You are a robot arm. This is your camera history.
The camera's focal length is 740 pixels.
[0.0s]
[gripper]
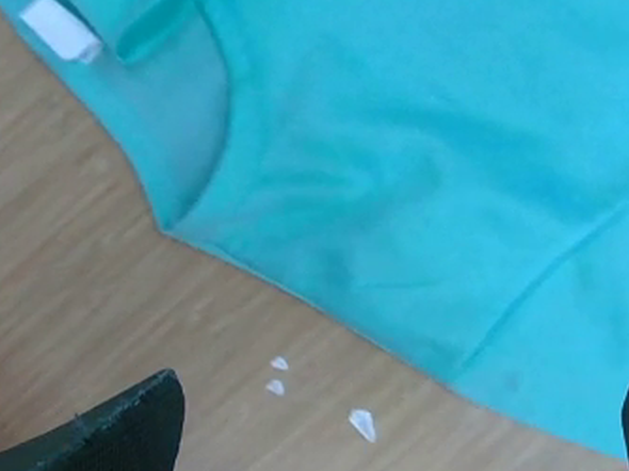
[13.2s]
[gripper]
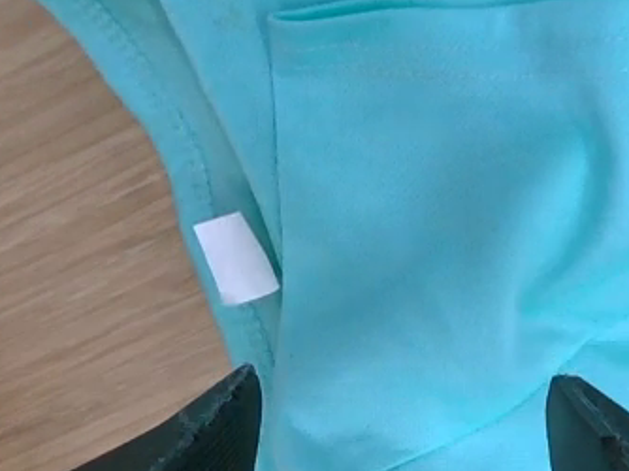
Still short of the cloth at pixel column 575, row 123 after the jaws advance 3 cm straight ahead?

Yes

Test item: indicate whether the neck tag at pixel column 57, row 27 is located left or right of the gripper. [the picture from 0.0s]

Left

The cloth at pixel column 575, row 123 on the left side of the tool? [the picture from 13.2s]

No

